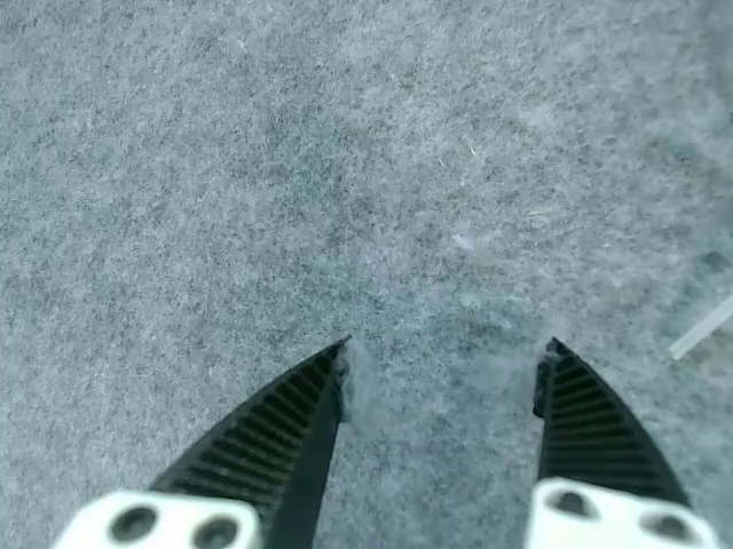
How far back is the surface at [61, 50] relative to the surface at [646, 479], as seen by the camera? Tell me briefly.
About 16.1 cm further away.
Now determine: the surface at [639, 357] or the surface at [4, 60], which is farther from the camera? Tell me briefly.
The surface at [4, 60] sits farther back.
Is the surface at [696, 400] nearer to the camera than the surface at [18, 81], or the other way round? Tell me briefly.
Should be the surface at [696, 400].
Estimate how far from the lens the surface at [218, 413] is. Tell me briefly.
About 17.6 cm from the camera.
